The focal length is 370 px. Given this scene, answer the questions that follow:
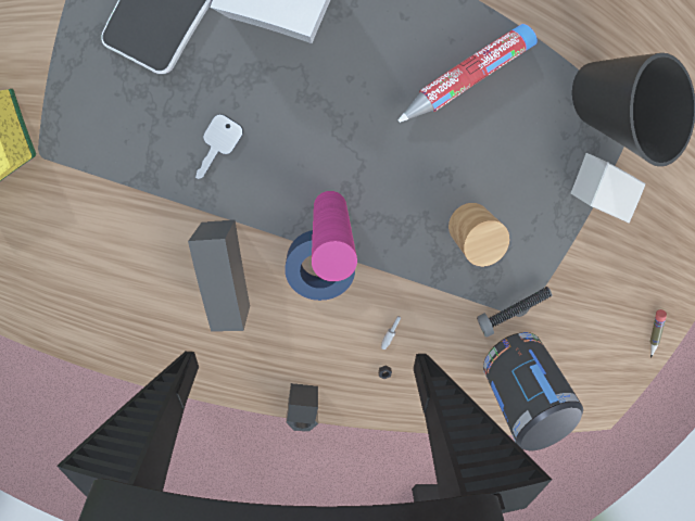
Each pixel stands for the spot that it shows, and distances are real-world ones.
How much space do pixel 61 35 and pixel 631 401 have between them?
89.3 centimetres

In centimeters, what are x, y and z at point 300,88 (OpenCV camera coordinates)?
(-3.3, -12.2, 24.0)

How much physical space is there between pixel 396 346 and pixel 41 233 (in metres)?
0.376

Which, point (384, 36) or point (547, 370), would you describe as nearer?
point (384, 36)

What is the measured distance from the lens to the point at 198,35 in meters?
0.213

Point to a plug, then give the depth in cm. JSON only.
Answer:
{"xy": [390, 334], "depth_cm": 34.2}

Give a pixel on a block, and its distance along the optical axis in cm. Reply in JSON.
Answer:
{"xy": [220, 275], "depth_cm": 26.6}

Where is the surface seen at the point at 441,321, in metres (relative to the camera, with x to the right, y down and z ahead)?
(0.092, 0.060, 0.350)

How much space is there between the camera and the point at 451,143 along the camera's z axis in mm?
266

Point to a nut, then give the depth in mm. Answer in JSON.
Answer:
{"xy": [384, 372], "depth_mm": 377}

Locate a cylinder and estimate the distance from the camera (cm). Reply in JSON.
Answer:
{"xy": [332, 238], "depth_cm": 20.3}

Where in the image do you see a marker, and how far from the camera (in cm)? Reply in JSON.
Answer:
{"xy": [471, 71], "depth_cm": 22.3}

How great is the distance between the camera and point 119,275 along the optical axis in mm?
301

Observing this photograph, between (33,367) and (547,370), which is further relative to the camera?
(33,367)

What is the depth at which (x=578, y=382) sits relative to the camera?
42.7 cm

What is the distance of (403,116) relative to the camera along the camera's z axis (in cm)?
24.4

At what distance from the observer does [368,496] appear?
78.50 inches

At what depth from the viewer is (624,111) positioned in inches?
7.13

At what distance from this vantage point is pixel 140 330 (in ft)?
1.093

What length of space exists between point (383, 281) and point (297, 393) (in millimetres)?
153

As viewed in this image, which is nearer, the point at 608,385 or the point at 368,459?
the point at 608,385

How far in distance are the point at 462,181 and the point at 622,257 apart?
0.750ft

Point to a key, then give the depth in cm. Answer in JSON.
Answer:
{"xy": [219, 139], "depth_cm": 24.9}
